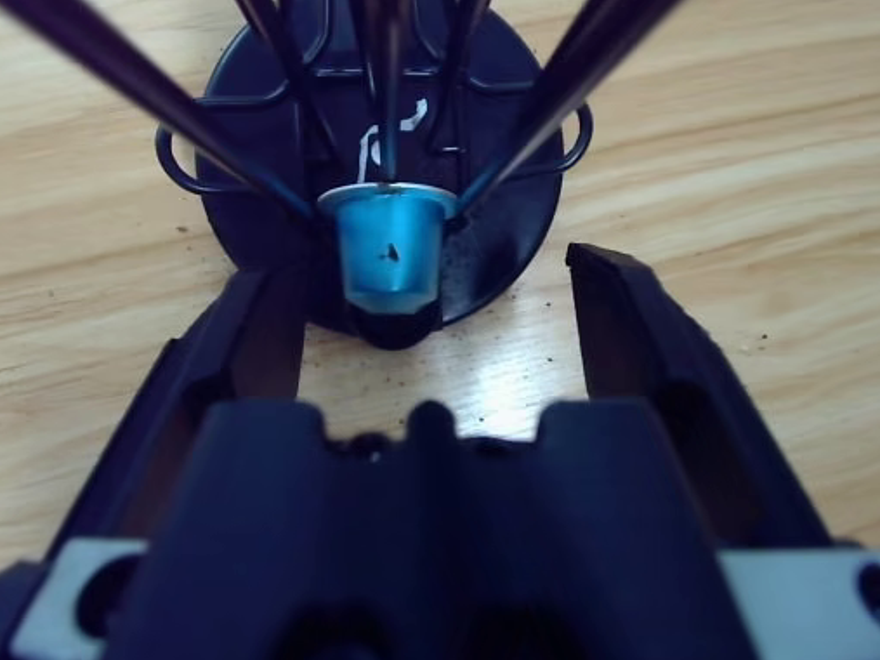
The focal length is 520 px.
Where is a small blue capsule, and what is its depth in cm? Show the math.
Position in the image: (389, 242)
Edges: (387, 184), (387, 316)
Apparent span = 316 - 184 = 132 px
True span ≈ 3.3 cm
Depth = focal length × true span / apparent span = 520 × 3.3 / 132 = 13.0 cm
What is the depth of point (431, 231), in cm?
13.0
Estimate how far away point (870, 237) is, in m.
0.175
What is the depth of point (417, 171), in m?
0.157
